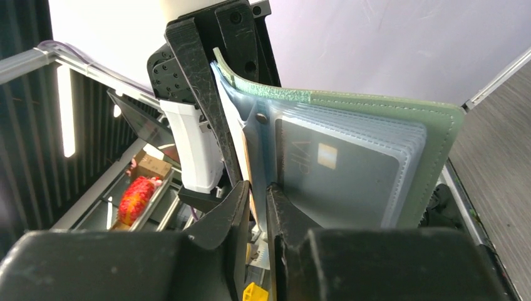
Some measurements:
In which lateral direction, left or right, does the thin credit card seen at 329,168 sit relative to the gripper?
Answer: right
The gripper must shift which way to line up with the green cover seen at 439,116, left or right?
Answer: right
